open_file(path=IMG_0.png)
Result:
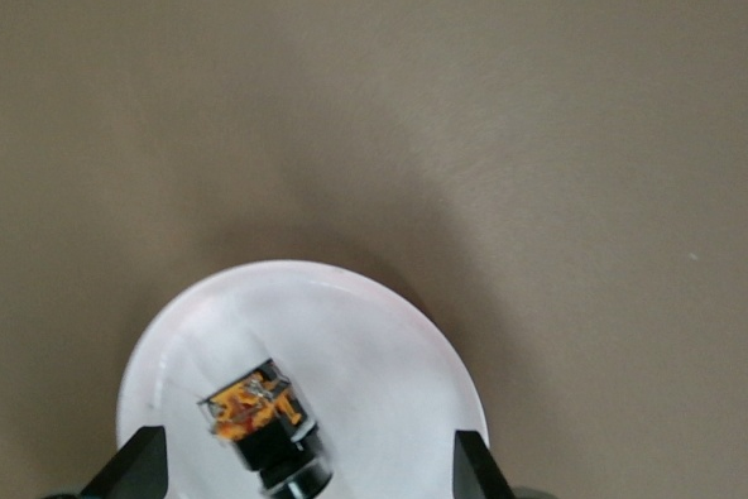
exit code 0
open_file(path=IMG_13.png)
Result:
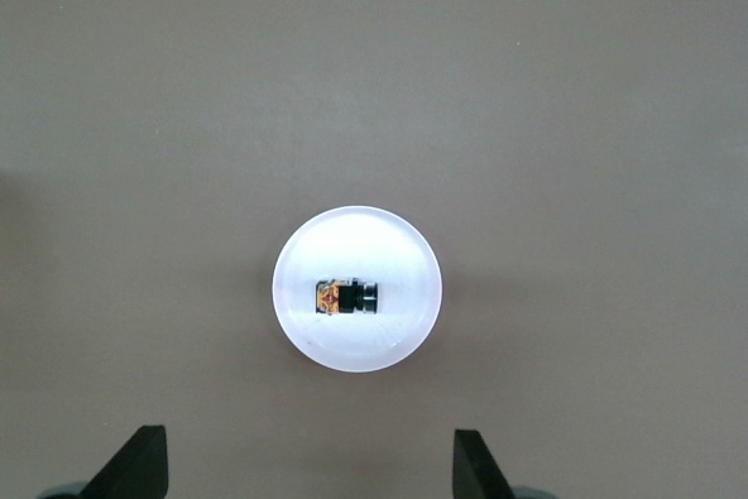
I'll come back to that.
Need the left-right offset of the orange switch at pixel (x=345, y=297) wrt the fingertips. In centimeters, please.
1.3 centimetres to the right
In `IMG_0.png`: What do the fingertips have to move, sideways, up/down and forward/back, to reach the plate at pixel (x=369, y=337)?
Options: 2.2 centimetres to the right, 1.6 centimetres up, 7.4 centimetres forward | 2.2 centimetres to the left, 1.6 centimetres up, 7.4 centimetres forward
2.2 centimetres to the right, 1.6 centimetres up, 7.4 centimetres forward
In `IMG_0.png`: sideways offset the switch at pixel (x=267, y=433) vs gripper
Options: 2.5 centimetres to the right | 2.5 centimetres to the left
2.5 centimetres to the left
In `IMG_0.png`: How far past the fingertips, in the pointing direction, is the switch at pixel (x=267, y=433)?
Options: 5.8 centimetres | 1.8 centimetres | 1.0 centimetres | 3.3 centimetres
5.8 centimetres
